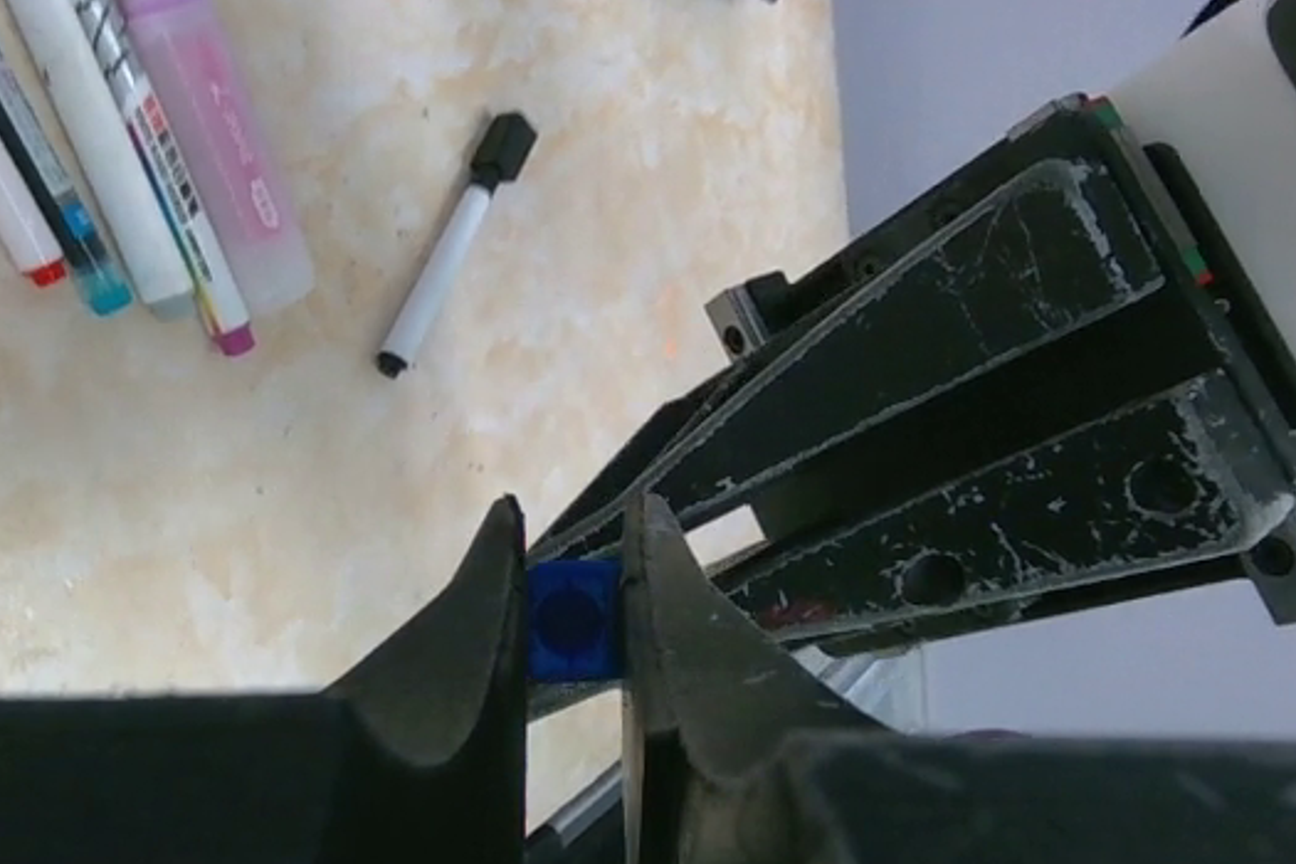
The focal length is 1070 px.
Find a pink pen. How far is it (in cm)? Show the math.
Pixel: (178, 38)
Edge pixels: (170, 121), (243, 90)
Span in the image = sqrt((243 - 170)**2 + (121 - 90)**2) = 79 px
True span ~ 2.0 cm
Depth = focal length * true span / span in the image = 1070 * 2.0 / 79 = 27.1 cm
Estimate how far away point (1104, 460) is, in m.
0.14
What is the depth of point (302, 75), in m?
0.31
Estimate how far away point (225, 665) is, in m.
0.29
